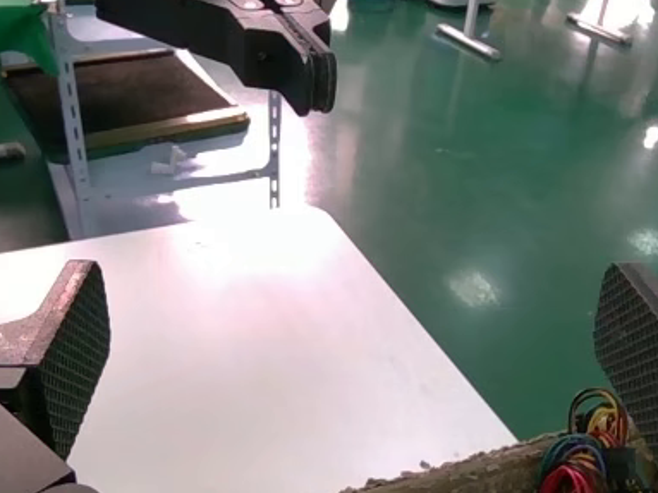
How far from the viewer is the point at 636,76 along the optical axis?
3.514m

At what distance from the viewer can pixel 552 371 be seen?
1830 millimetres

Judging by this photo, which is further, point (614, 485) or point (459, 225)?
point (459, 225)

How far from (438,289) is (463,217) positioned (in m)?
0.402

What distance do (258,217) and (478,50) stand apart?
2848 mm

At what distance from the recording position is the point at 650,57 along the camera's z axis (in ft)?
12.251

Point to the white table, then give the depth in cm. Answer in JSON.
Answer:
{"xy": [222, 349], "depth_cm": 89.4}

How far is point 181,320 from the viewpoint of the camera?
93.5 cm

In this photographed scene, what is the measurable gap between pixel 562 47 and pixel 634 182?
1421mm

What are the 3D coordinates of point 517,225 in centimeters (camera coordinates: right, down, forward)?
(59.1, -6.6, 237.8)

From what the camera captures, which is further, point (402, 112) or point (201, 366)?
point (402, 112)

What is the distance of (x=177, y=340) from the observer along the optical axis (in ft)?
2.960

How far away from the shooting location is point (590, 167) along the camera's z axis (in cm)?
272.7

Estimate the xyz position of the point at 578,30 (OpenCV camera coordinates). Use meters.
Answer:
(1.344, -1.174, 4.081)

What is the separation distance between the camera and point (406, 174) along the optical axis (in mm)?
2626

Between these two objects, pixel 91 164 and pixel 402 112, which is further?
pixel 402 112

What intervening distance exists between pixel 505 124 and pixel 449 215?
769mm

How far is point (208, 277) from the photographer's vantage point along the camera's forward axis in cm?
101.5
